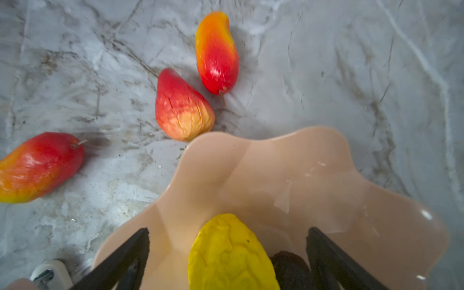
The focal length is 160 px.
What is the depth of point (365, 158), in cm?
19.1
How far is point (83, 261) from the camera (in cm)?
16.4
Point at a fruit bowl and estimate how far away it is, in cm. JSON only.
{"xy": [289, 182], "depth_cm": 15.8}
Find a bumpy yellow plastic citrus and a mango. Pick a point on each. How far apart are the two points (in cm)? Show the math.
Bumpy yellow plastic citrus: pixel (229, 261), depth ≈ 10.4 cm
Mango: pixel (184, 112), depth ≈ 14.2 cm
Gap across the image ≈ 10.3 cm
Depth gap = 14.2 - 10.4 = 3.8 cm
Straight-line distance = √(gap across the image² + depth gap²) = √(10.3² + 3.8²) = 11.0 cm
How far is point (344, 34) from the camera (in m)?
0.217
